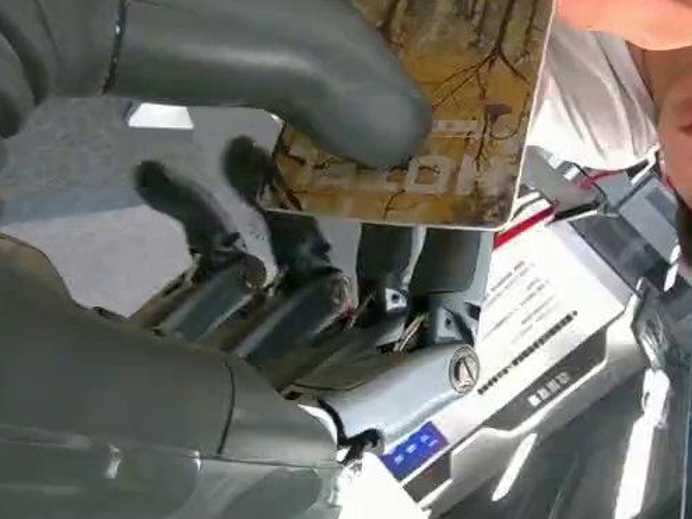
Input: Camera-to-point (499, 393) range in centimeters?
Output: Around 688cm.
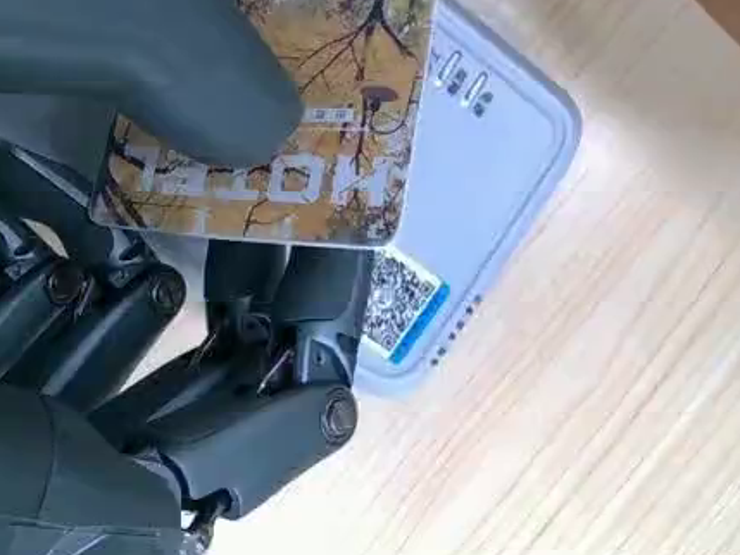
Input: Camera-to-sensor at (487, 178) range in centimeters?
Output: Around 21cm.
